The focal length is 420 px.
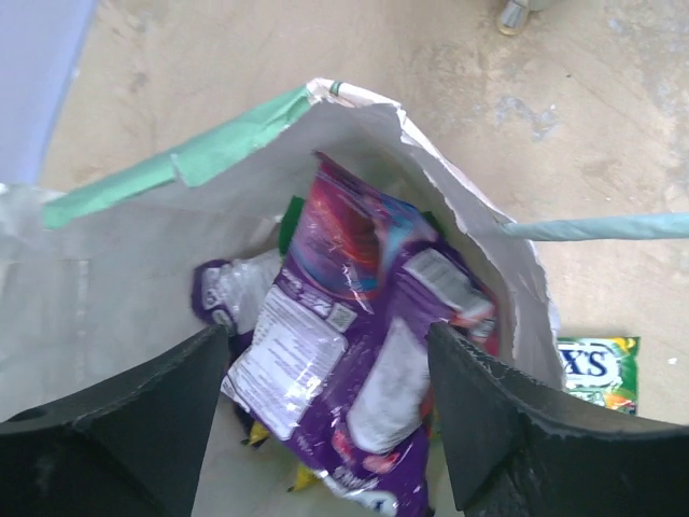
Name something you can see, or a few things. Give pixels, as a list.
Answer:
- shiny purple snack packet [345, 323]

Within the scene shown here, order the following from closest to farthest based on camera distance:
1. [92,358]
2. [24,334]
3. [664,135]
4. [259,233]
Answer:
[24,334] → [92,358] → [259,233] → [664,135]

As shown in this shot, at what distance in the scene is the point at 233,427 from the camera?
279 millimetres

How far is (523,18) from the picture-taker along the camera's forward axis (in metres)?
0.367

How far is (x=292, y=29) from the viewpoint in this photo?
40.2 centimetres

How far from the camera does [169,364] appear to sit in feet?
0.338

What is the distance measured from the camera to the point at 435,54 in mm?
388

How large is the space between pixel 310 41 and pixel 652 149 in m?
0.326

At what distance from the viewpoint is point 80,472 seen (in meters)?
0.066

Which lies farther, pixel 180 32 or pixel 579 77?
pixel 180 32

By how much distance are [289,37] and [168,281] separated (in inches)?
10.91

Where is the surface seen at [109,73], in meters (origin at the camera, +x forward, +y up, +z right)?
(0.416, 0.189, -0.242)

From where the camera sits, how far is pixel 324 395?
0.205 metres

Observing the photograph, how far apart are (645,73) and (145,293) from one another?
0.443 metres

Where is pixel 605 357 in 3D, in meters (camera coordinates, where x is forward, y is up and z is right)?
(0.331, -0.076, 0.204)

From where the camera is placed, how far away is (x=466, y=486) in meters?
0.103

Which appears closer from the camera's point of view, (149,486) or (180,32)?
(149,486)

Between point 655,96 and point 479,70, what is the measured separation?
0.508ft
